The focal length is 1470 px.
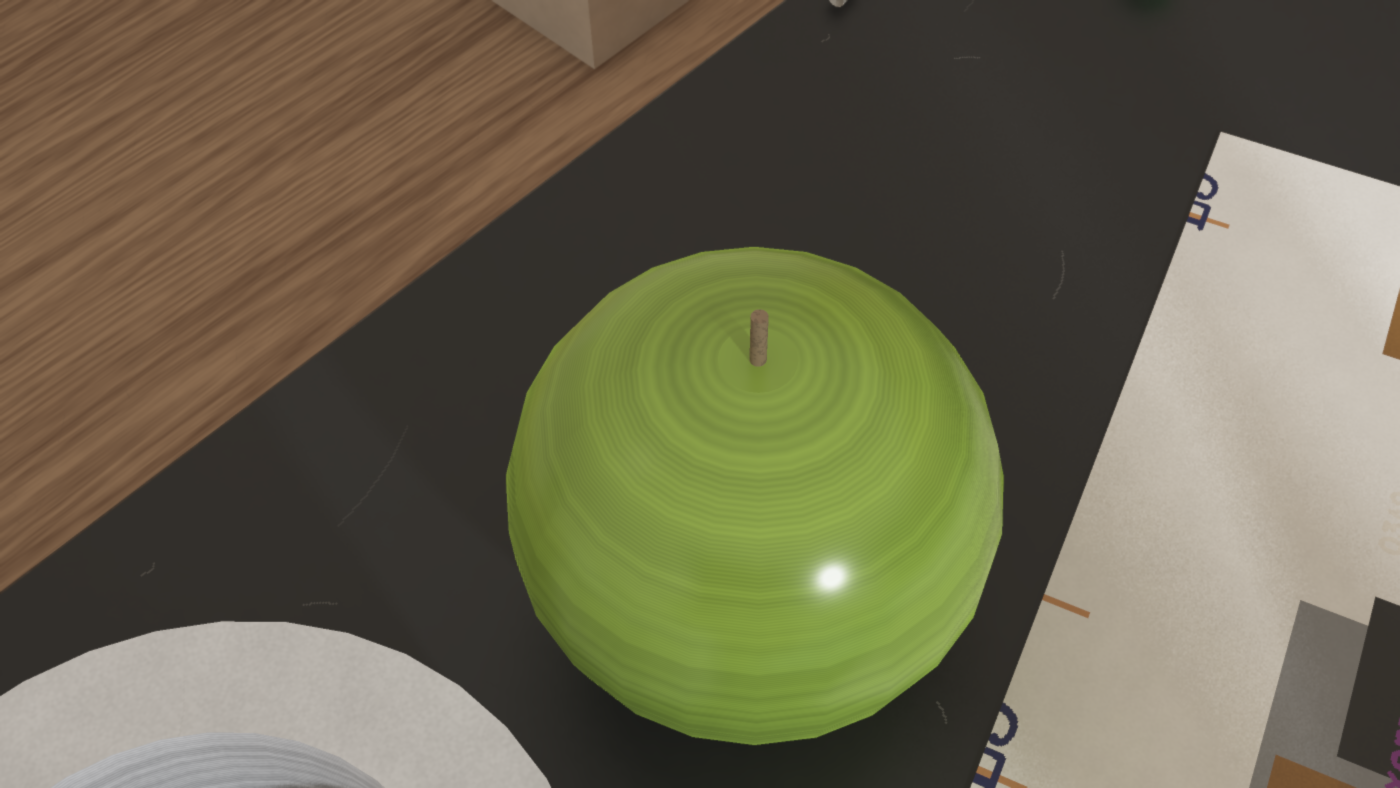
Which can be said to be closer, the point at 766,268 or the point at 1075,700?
the point at 766,268

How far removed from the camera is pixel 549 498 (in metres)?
0.22

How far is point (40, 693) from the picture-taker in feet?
0.69

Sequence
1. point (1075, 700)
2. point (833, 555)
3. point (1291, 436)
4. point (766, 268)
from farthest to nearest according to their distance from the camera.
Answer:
1. point (1291, 436)
2. point (1075, 700)
3. point (766, 268)
4. point (833, 555)

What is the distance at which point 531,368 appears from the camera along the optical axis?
0.30m

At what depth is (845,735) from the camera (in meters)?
0.26

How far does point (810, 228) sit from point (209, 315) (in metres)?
1.26

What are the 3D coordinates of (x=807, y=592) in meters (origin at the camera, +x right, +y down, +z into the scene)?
(0.015, 0.028, 0.204)

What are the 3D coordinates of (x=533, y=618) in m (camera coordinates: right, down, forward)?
(-0.031, 0.041, 0.270)

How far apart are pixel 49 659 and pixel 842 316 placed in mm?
160

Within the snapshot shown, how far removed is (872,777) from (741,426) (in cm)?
8.1

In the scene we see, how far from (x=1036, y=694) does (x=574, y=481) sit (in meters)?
0.10

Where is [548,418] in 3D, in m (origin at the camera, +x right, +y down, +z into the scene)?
(-0.023, 0.004, 0.221)

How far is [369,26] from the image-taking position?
1708 millimetres

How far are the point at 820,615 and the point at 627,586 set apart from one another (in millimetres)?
28

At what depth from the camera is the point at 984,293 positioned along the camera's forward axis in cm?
31.2

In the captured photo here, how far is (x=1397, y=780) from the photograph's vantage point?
9.86 inches

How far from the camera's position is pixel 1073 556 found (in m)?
0.28

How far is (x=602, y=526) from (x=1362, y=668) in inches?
5.74

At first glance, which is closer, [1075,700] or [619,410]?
[619,410]

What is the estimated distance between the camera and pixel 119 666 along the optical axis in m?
0.21

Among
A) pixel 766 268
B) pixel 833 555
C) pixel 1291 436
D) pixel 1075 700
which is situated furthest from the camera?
pixel 1291 436
